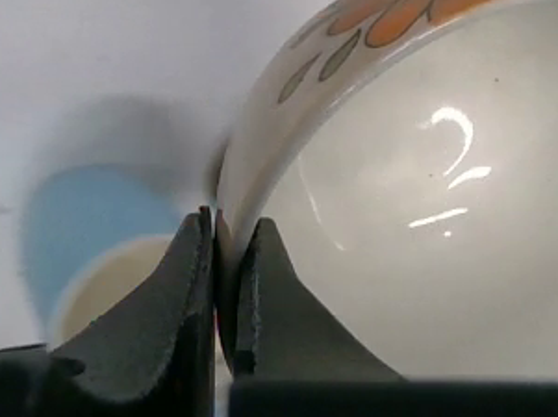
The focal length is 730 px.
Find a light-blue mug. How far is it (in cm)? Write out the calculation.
Pixel: (97, 230)
Opposite edges: (26, 284), (149, 188)
Size in the image = sqrt((149 - 26)**2 + (284 - 188)**2) = 156 px
Real size ~ 7.1 cm
Depth = focal length * real size / size in the image = 730 * 7.1 / 156 = 33.2 cm
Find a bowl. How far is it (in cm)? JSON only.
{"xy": [501, 154], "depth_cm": 18.8}
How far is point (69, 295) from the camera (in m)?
0.285
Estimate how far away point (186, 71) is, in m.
0.380
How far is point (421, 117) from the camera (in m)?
0.182
